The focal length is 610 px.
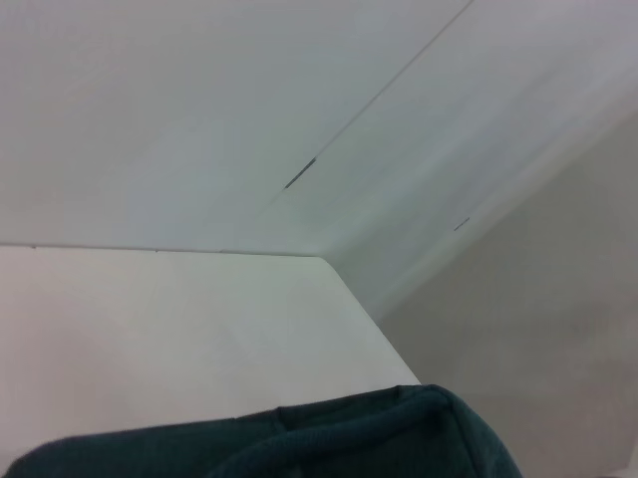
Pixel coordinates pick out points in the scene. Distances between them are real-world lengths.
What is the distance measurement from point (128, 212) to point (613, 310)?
1.393 meters

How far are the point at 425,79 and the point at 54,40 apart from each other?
389mm

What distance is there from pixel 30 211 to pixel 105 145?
68 mm

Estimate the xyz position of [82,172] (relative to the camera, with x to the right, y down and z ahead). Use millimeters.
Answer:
(-153, -46, 407)

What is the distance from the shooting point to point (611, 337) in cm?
153.1

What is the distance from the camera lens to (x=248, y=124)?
1.573ft

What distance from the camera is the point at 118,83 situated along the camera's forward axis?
1.177ft

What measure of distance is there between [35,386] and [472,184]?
2.864ft

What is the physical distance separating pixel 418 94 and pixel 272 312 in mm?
275

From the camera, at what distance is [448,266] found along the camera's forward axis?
1682 mm

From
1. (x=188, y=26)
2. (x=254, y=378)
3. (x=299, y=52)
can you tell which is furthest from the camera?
(x=254, y=378)

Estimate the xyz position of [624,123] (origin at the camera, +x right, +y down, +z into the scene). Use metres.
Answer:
(0.775, -0.294, 1.526)

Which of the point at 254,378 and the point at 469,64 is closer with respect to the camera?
the point at 254,378

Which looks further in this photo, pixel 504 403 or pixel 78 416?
pixel 504 403

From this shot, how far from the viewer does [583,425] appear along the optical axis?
5.102 ft

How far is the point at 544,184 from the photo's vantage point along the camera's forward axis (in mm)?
1585

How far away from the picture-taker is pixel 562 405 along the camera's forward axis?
5.160ft

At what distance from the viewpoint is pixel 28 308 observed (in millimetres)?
400

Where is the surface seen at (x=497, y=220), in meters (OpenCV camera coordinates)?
(0.486, -0.056, 1.600)

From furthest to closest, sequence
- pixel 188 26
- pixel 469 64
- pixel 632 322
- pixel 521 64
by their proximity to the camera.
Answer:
pixel 632 322, pixel 521 64, pixel 469 64, pixel 188 26

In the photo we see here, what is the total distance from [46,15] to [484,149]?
76.8 cm

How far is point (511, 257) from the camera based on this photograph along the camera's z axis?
63.83 inches

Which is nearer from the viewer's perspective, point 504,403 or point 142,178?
point 142,178
